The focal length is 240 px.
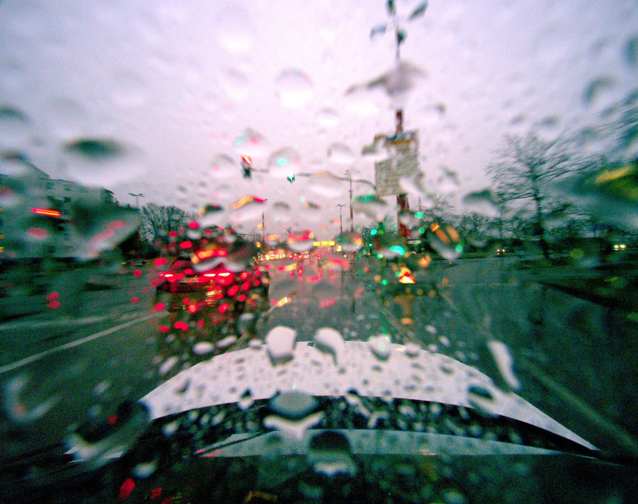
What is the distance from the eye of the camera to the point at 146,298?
4.79 m

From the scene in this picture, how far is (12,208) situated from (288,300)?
73.1m

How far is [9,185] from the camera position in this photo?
50.0 m

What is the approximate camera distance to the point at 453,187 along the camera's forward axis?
10.5 metres

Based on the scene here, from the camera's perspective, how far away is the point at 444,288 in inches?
353

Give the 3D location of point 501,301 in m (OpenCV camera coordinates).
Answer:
(5.32, 1.50, 7.15)

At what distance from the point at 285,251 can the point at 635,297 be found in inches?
1916

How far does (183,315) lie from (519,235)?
26099 mm

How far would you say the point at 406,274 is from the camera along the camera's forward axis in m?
9.40

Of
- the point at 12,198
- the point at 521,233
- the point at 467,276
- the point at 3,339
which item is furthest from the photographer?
the point at 12,198

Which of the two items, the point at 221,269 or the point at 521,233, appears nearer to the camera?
the point at 221,269

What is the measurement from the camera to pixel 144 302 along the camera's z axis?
15.9 ft

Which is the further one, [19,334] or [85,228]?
[85,228]

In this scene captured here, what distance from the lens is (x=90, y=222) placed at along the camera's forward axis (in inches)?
2221

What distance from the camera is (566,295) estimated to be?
25.5 ft

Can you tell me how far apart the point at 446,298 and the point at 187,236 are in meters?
8.27

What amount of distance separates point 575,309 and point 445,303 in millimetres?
3395

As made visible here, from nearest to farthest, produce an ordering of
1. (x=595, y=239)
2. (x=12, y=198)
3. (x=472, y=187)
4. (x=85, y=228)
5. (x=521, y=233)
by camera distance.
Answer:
(x=472, y=187) → (x=595, y=239) → (x=521, y=233) → (x=12, y=198) → (x=85, y=228)

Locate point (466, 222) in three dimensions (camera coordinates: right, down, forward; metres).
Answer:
(38.51, -7.35, 64.27)

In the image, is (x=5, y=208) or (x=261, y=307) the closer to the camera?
(x=261, y=307)

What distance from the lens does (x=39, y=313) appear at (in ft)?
21.6

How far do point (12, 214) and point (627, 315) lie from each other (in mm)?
80663

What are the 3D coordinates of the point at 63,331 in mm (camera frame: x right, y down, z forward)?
(-5424, 1675, 4980)
